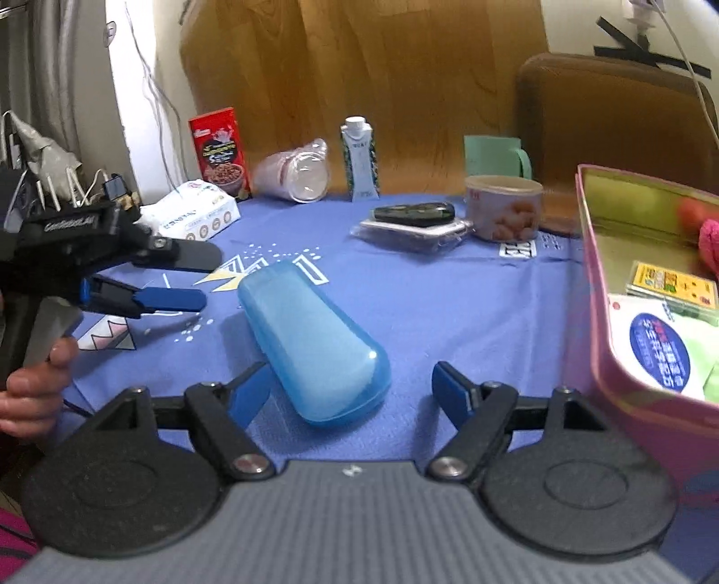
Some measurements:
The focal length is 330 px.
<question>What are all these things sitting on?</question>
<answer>A table with a blue printed cloth</answer>
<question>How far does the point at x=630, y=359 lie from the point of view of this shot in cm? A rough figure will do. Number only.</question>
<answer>13</answer>
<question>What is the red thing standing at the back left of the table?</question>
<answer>It's a red package with a picture of a bowl of food on the front.</answer>
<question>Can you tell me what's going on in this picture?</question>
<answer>A gripper with two blue-padded jaws faces a translucent blue case on a cloth-covered table, with another hand-held gripper at the left and assorted packages and containers around.</answer>
